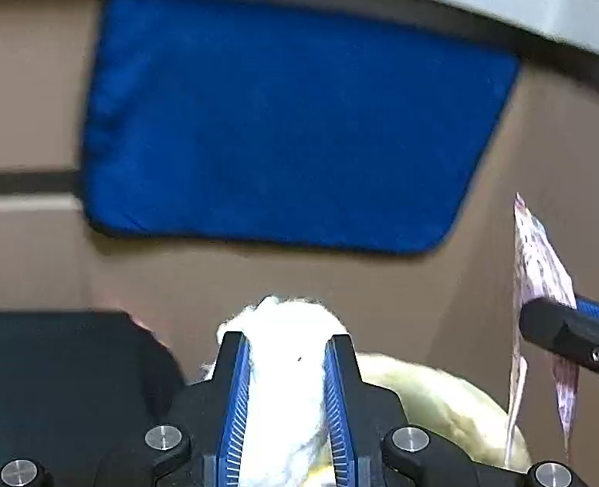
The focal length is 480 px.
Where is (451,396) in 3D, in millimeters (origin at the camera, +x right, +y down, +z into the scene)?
(125, 125, 361)

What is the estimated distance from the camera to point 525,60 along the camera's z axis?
0.409 m

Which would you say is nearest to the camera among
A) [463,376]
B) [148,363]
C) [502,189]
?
[148,363]

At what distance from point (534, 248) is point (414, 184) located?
26.5 centimetres

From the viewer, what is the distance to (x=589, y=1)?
1.068 ft

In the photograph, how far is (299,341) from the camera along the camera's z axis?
0.123m

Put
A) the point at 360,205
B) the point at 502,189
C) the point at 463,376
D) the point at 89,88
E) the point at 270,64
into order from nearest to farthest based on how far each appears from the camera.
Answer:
the point at 89,88 → the point at 270,64 → the point at 360,205 → the point at 502,189 → the point at 463,376

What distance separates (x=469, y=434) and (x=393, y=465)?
318 millimetres

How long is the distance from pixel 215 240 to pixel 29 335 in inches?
6.91

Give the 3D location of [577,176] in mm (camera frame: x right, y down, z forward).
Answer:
(262, -60, 388)

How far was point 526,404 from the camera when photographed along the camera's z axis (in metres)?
0.456

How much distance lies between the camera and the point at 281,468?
0.105 meters

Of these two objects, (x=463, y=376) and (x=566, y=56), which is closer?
(x=566, y=56)

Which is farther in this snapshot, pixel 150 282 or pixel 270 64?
pixel 150 282

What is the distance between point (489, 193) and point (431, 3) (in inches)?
8.75

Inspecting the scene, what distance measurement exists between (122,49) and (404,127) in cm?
24.0

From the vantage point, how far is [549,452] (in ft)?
1.365

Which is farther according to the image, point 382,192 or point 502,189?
point 502,189

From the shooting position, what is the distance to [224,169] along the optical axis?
1.170ft

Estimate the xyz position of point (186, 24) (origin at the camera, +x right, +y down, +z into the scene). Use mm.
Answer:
(-76, -147, 289)

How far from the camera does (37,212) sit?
1.059 ft

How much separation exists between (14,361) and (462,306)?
48.1cm

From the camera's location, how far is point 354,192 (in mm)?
414
